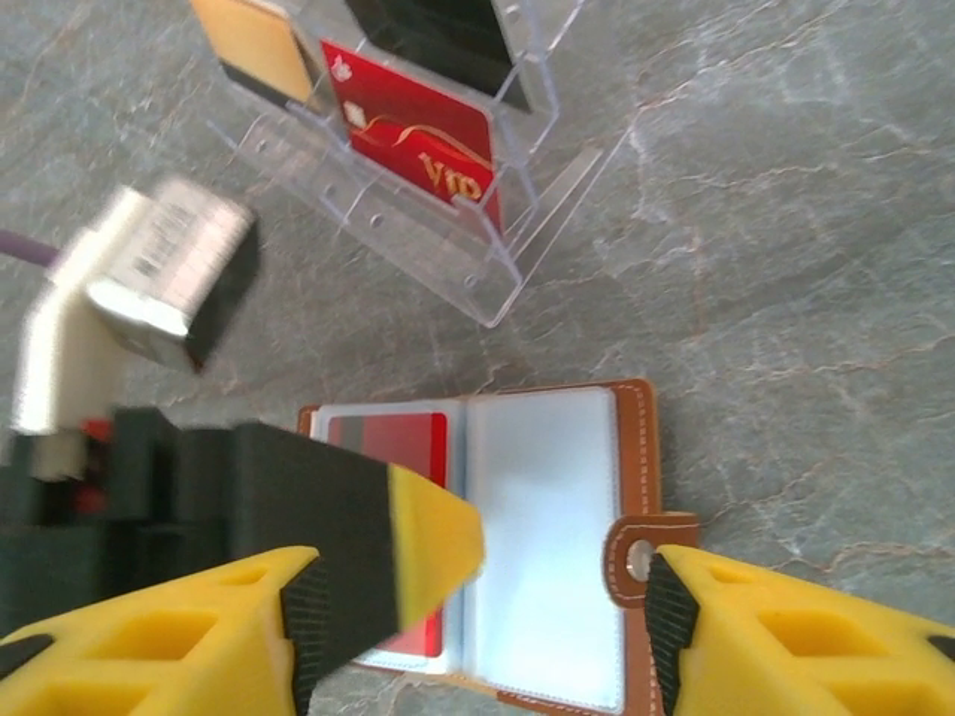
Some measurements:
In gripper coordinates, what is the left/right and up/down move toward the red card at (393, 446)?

left: 1.4 inches, then down: 2.3 inches

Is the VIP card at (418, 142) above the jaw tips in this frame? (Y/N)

Y

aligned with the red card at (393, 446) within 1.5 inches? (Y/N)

N

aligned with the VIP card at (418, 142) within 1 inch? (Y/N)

N

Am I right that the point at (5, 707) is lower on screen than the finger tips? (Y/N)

Y

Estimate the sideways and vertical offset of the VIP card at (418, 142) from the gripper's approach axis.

left: 0.9 inches, then up: 2.0 inches

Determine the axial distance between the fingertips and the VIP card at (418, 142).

5.8 inches

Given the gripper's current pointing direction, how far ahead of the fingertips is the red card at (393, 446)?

4.6 inches

